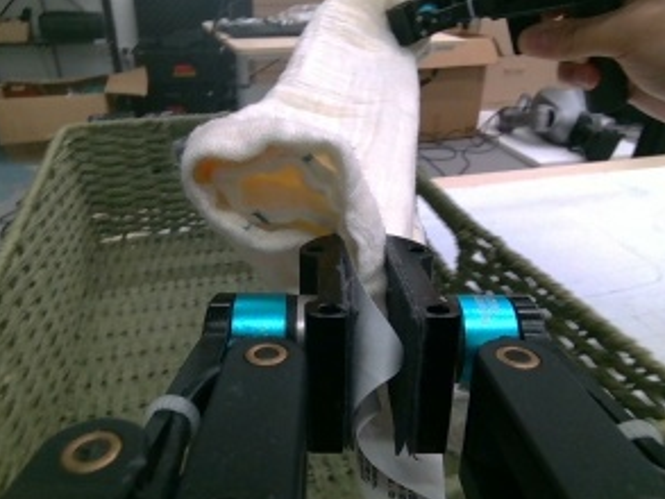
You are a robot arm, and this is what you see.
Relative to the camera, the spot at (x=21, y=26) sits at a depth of 2463mm.
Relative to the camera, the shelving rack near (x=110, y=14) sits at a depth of 2656mm.
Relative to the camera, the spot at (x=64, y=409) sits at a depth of 294mm.
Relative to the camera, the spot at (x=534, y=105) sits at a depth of 2702mm.
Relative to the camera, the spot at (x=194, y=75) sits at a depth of 2655mm.
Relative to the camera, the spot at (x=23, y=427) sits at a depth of 234mm.
